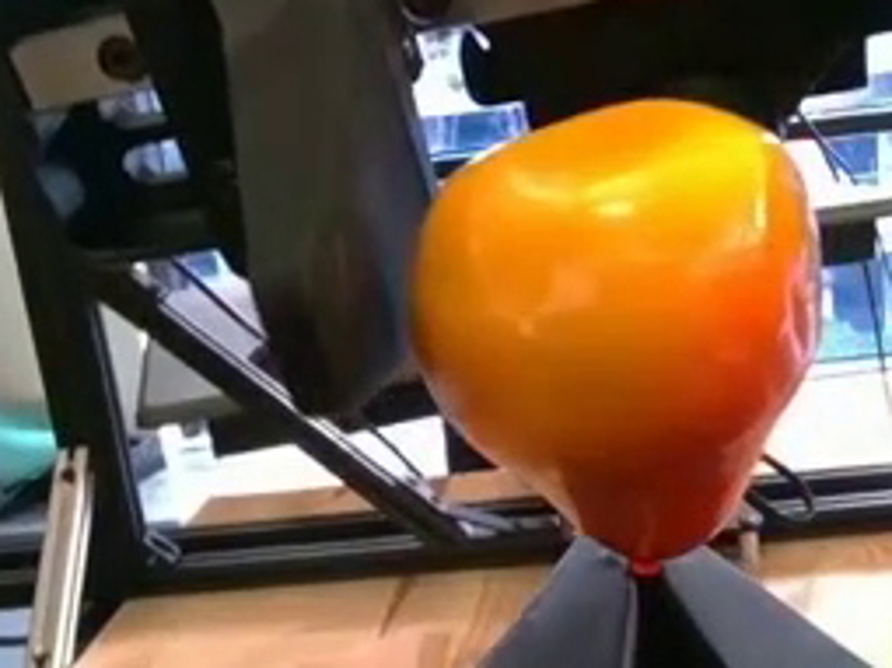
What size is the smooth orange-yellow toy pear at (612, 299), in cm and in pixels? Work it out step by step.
True size ≈ 3.0 cm
Edges: (522, 476), (711, 109)
Apparent size = √((711 - 522)² + (476 - 109)²) = 413 px
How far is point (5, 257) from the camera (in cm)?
331.2
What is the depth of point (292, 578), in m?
0.75
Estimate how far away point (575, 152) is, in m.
0.08
